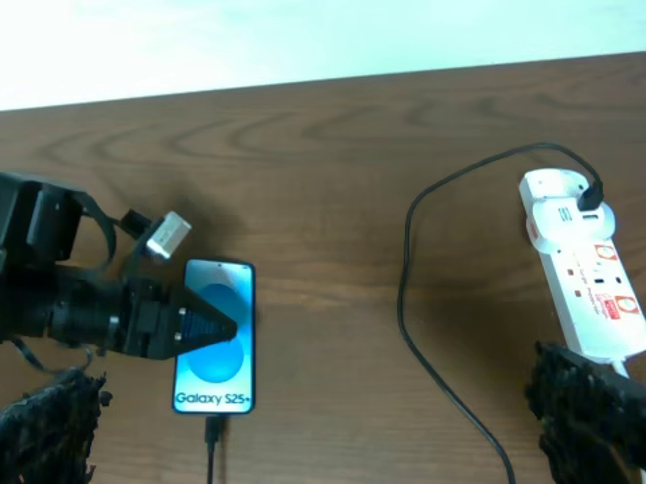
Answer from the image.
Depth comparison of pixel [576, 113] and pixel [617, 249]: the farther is pixel [576, 113].
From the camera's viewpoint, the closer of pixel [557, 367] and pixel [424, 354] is pixel [557, 367].
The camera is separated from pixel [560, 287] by 16.7 in.
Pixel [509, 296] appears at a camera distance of 17.5 in.
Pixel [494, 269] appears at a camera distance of 18.2 in.
